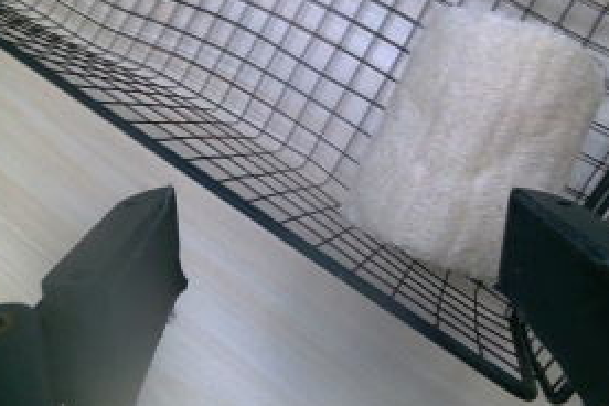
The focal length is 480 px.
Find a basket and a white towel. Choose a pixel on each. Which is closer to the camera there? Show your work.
Basket: pixel (223, 31), depth ≈ 23.8 cm
White towel: pixel (495, 104), depth ≈ 13.3 cm
Comparison: 13.3 < 23.8
Closer to the camera: white towel
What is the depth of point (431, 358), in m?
0.200
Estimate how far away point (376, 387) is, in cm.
20.7
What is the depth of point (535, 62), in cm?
13.1
